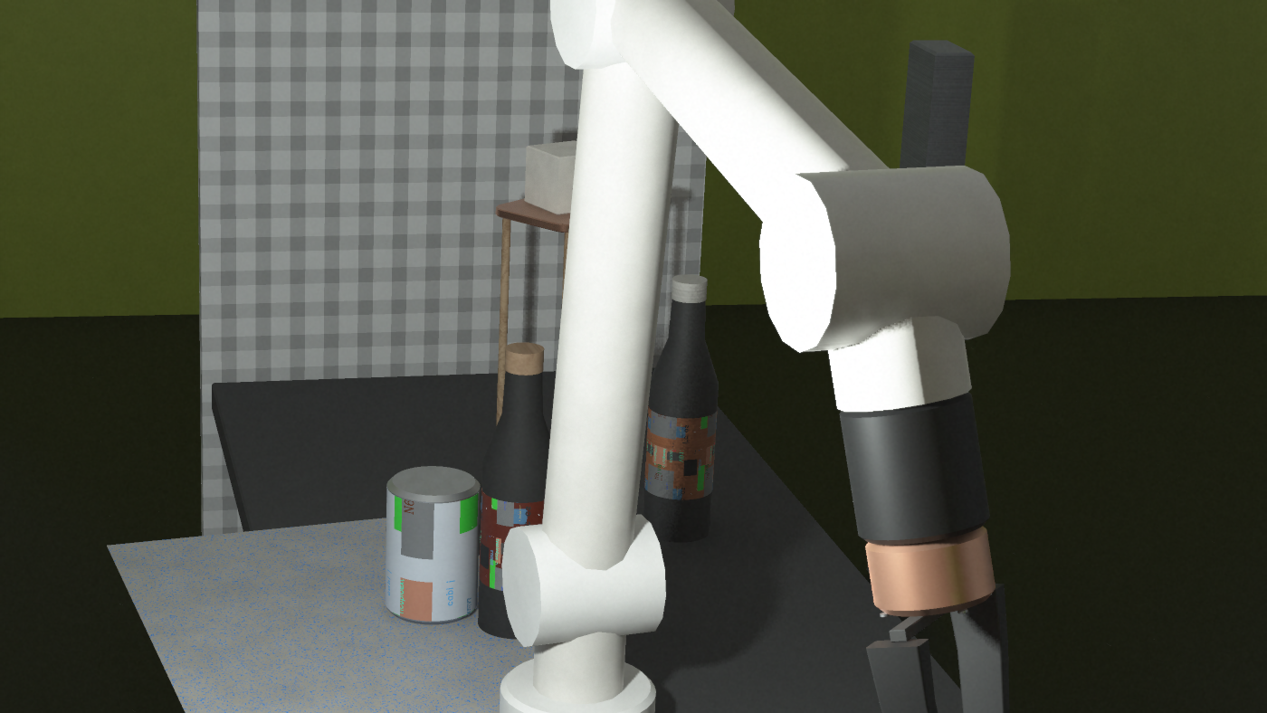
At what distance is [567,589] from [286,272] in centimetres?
86.7

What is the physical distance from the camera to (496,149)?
96.26 inches

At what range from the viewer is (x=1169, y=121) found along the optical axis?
5.055 metres

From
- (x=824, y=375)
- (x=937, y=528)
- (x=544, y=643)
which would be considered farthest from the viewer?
(x=824, y=375)

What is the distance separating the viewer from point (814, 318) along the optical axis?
1.138m

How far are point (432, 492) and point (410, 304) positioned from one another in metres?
0.624

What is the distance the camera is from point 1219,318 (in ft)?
16.549

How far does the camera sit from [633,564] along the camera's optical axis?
5.504 ft

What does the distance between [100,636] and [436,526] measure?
1.547m

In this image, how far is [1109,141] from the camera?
5040 mm

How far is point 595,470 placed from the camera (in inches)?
64.25

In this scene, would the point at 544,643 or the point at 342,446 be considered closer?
the point at 544,643

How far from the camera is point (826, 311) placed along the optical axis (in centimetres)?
112.4

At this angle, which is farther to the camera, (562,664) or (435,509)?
(435,509)

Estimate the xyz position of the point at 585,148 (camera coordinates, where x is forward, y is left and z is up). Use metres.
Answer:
(1.549, 0.031, 0.134)

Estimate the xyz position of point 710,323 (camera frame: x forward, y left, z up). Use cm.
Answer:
(483.6, -15.6, 6.7)

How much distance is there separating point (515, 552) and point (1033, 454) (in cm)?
259.5

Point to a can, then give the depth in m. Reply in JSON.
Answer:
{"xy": [432, 545], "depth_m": 1.877}
